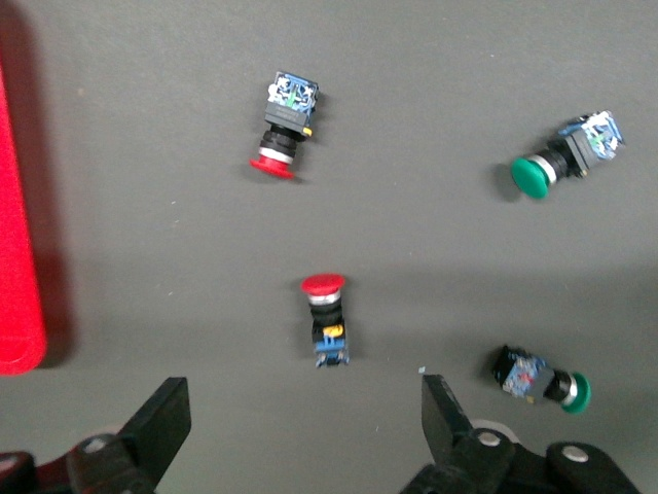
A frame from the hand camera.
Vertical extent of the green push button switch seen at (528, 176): 3.0 cm
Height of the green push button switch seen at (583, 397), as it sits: 3.0 cm
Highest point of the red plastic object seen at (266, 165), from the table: 3.1 cm
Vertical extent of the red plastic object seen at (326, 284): 3.2 cm
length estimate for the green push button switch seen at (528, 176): 3.7 cm
